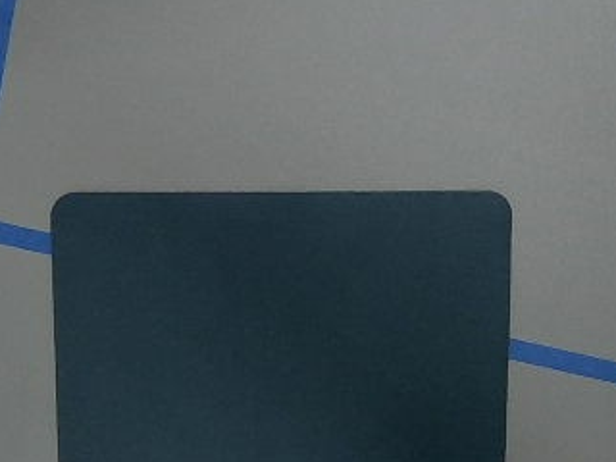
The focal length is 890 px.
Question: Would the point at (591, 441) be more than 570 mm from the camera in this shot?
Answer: nope

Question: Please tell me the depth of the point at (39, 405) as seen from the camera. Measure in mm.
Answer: 412 mm

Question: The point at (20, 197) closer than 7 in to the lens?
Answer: nope

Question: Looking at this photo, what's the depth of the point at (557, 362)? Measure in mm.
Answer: 425 mm

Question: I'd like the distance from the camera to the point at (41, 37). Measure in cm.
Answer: 38.6 cm

